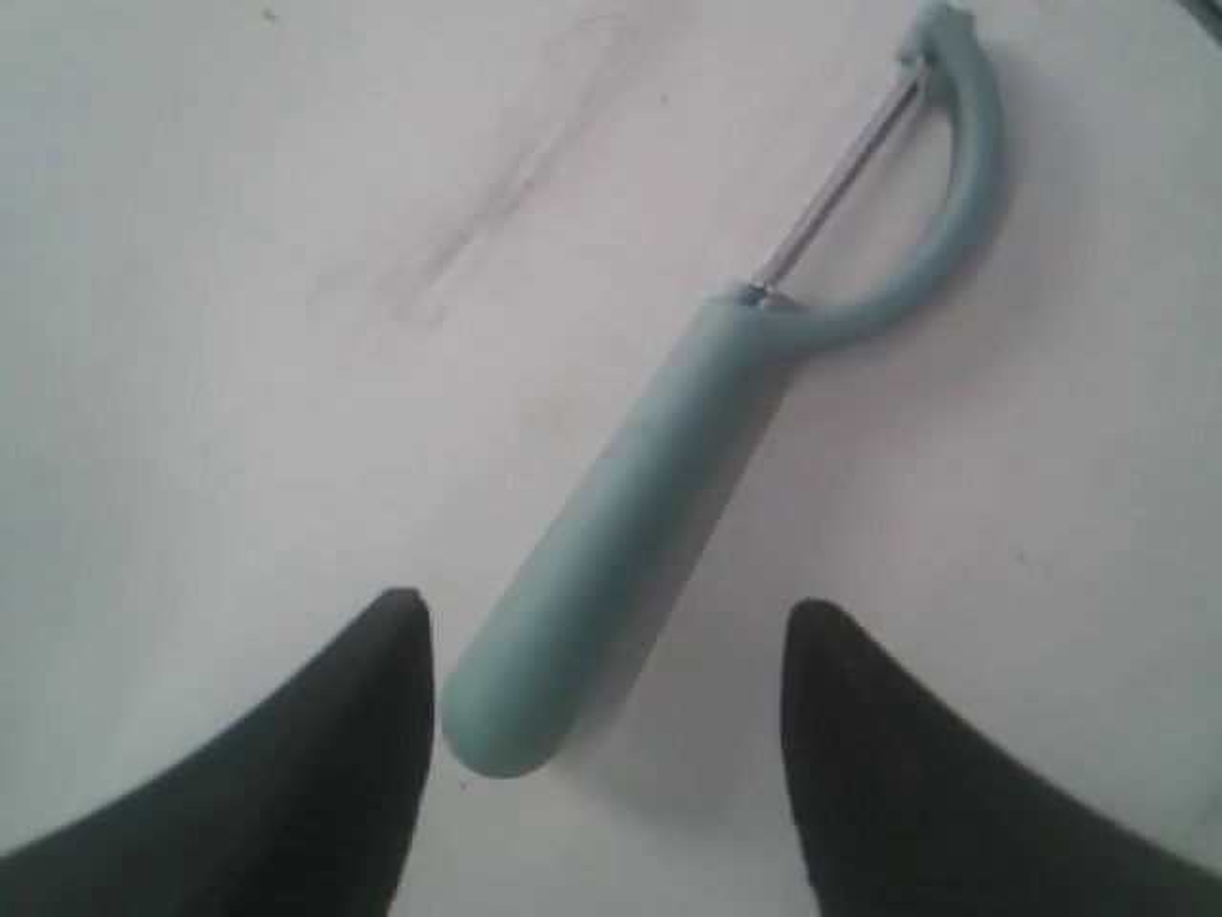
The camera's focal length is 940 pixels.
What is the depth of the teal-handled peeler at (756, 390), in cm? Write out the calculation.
True size ≈ 15.3 cm
Opposite edges: (477, 772), (991, 71)
Size in the image = √((991 - 477)² + (772 - 71)²) = 869 px
Distance from the camera = focal length · true size / size in the image = 940 · 15.3 / 869 = 16.6 cm
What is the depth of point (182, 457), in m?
0.196
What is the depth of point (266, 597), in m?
0.194
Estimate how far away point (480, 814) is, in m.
0.188
